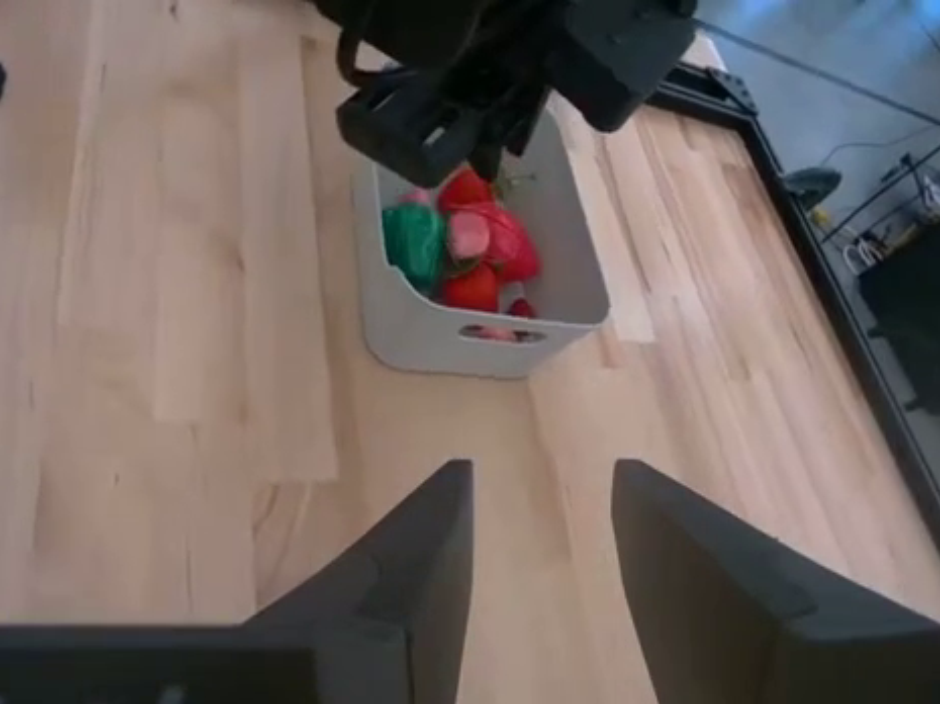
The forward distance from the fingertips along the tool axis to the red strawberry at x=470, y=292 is 31.8 centimetres.
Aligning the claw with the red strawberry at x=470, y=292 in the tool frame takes 2.4 centimetres left and 4.8 centimetres down.
